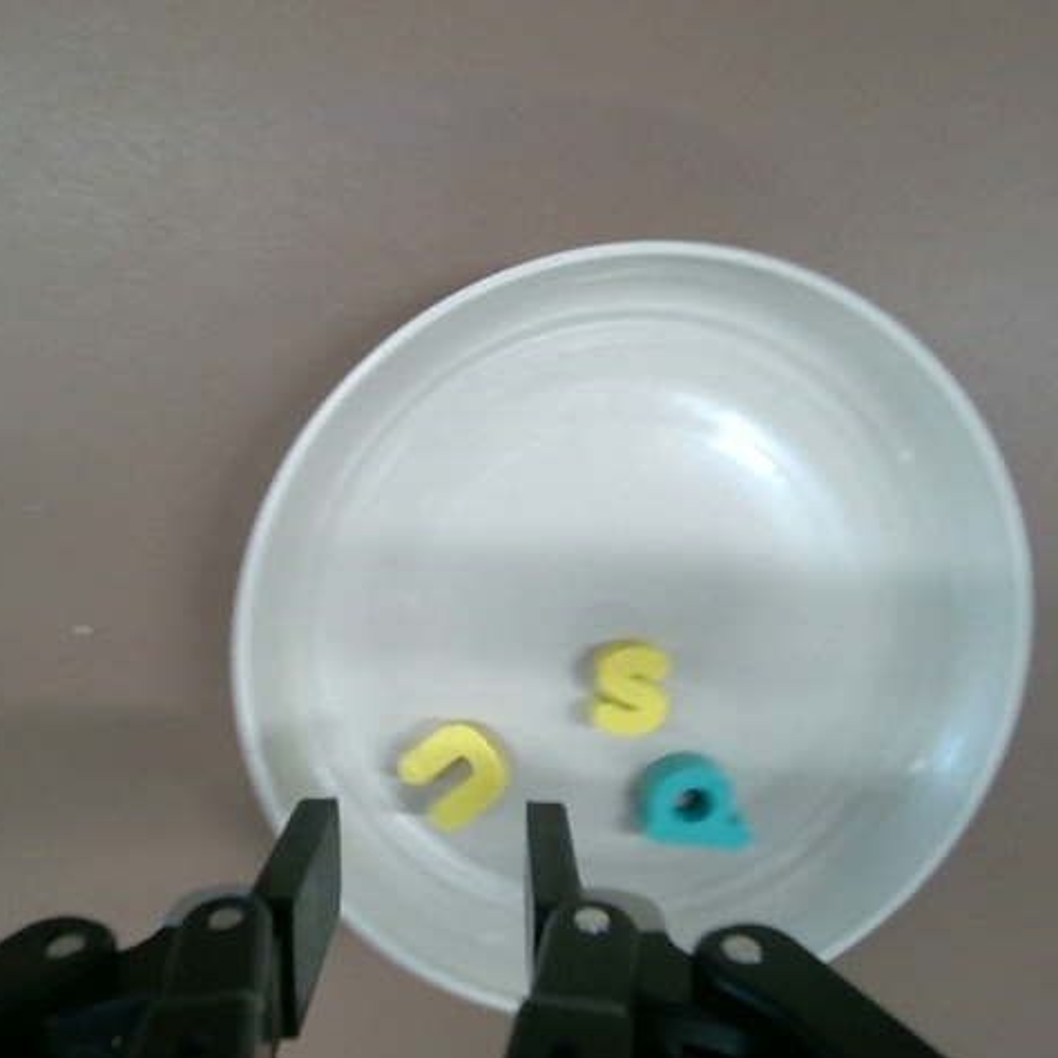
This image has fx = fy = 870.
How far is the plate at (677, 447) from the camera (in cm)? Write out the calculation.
Actual size ≈ 19.7 cm
Edges: (233, 675), (1025, 553)
Size in the image = √((1025 - 233)² + (675 - 553)²) = 801 px
Distance = focal length · actual size / size in the image = 870 · 19.7 / 801 = 21.4 cm
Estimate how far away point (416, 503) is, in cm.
21.7
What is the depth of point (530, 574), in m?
0.225
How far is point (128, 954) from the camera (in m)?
0.118
